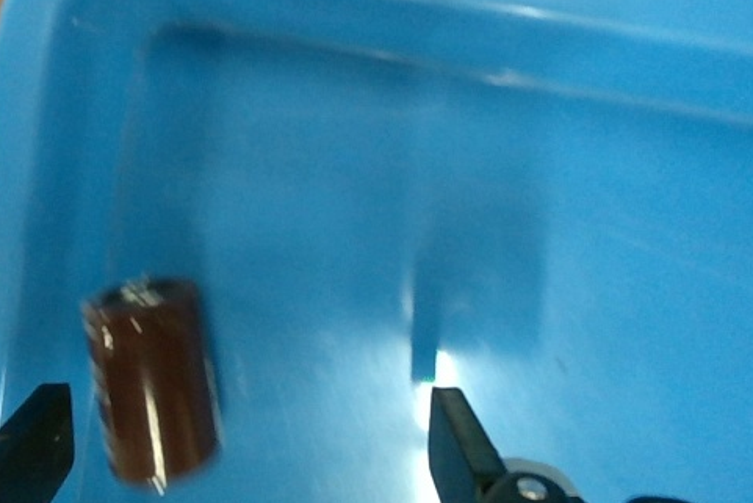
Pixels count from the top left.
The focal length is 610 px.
To pick up the brown capacitor, how wide is it across? Tell me briefly.
Around 30 millimetres, I'd say.
How long is the brown capacitor? Tell me briefly.
Roughly 54 millimetres.
Estimate depth: the brown capacitor. Tell me briefly.
Estimated at 153 millimetres.
